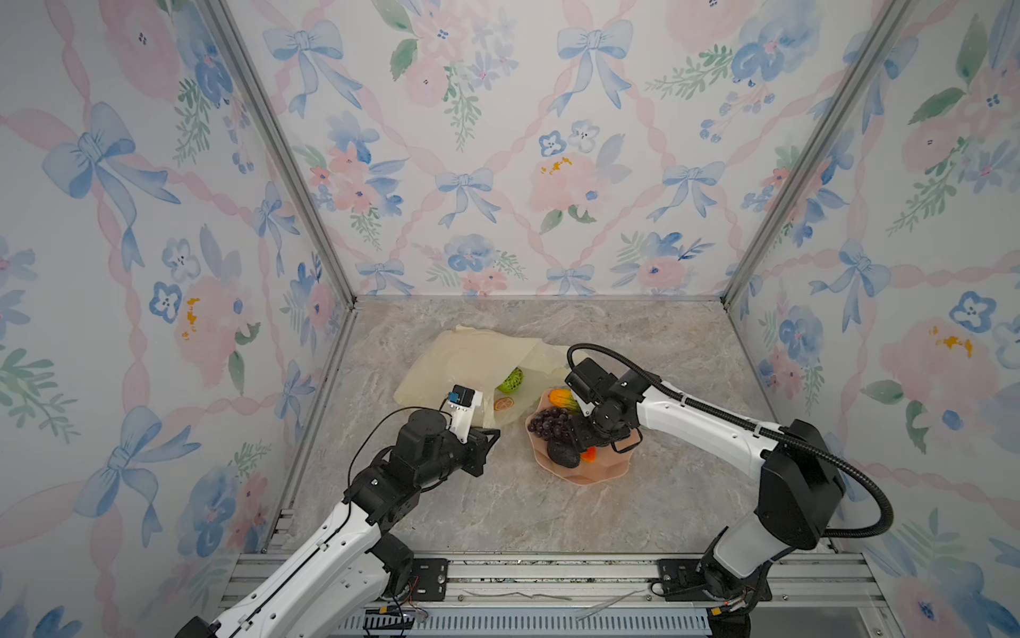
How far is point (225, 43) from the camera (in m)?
0.734
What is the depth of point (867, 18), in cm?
74.7
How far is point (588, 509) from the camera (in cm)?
84.9
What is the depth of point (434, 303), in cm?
123.6
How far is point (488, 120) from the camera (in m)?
0.889
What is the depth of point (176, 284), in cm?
61.8
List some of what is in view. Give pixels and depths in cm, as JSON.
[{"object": "aluminium base rail", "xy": [628, 595], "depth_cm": 74.4}]
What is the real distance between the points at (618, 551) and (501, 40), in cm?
104.0
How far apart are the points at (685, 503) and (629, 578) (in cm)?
20.0
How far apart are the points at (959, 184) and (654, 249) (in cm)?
60.5
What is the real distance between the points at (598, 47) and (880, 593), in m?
1.185
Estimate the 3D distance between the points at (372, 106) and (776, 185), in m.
0.990
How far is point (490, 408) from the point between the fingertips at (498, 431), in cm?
4.7
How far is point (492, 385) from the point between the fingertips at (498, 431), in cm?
9.4
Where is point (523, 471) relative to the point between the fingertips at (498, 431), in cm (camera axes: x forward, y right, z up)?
13.4, 5.1, -12.2
